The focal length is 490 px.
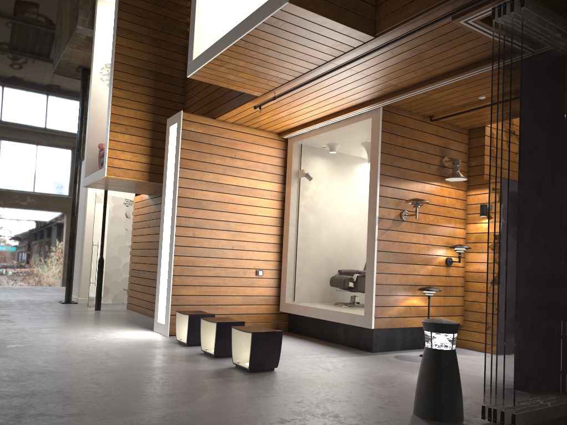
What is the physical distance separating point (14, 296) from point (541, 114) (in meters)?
11.4

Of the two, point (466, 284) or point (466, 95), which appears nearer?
point (466, 95)

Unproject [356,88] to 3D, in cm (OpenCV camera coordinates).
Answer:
(82, -140, 562)

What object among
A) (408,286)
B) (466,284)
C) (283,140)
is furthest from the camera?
(283,140)

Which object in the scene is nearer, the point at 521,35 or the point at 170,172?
the point at 521,35

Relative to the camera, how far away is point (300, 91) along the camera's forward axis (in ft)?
19.1

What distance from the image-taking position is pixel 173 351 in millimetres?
5479

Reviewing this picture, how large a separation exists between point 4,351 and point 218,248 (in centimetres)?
295

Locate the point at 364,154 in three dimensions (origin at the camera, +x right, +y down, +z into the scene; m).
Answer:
(1.33, -0.96, 8.16)

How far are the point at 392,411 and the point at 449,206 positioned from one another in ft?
12.5

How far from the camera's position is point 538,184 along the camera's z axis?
349 centimetres

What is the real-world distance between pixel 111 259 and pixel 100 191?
155cm

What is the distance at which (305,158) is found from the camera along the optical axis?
774cm

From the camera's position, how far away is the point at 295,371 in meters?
4.74

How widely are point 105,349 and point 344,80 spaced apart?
3.96 metres

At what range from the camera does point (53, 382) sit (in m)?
3.89

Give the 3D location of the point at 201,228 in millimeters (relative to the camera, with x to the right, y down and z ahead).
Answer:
(-1151, 228, 6913)

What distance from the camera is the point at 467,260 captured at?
22.3 feet

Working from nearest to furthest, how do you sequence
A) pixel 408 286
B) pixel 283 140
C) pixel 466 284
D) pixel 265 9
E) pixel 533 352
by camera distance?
pixel 533 352 → pixel 265 9 → pixel 408 286 → pixel 466 284 → pixel 283 140

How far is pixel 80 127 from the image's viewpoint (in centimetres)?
1077

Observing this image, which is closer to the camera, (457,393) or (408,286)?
(457,393)

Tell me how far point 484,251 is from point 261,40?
4.12 metres

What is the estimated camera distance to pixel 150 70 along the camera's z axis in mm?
7872
